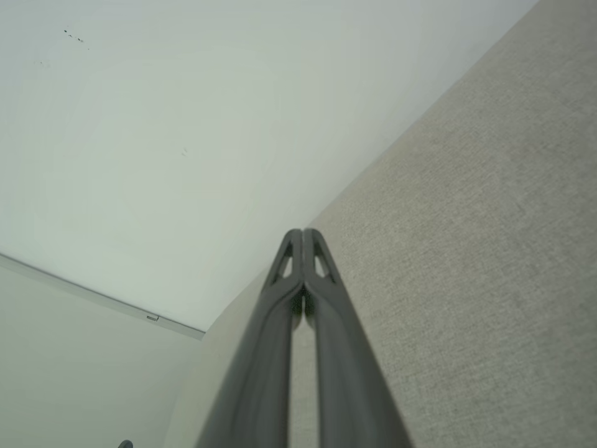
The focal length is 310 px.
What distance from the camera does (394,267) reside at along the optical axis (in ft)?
0.896

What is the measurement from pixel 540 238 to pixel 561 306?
0.143ft

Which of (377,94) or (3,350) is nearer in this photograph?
(377,94)

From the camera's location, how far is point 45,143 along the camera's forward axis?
66.1 centimetres

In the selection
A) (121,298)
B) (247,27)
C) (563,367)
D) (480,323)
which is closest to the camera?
(563,367)

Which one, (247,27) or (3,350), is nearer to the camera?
(247,27)

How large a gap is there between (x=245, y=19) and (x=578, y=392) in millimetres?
592

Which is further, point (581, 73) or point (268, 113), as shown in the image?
point (268, 113)

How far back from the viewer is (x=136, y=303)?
3.307 feet

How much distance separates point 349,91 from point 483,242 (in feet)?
1.399

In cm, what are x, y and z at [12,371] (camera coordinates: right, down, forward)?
(-78.3, 40.4, 80.4)

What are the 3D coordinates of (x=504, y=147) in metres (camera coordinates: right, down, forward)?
(0.163, -0.061, 0.237)

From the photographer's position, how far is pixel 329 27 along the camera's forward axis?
0.492m

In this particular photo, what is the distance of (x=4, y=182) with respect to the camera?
738mm

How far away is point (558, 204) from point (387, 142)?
0.449m

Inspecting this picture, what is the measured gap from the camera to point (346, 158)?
63.2cm

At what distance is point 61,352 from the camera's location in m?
0.876

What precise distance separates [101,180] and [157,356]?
62.7cm

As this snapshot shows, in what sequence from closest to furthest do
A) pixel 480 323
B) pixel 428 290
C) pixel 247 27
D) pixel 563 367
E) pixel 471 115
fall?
pixel 563 367, pixel 480 323, pixel 428 290, pixel 471 115, pixel 247 27

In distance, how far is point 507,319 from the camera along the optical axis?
6.88 inches

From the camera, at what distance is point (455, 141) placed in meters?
0.294

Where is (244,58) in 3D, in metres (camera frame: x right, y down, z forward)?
(-0.096, -0.292, 0.531)

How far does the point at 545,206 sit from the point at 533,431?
0.127 m
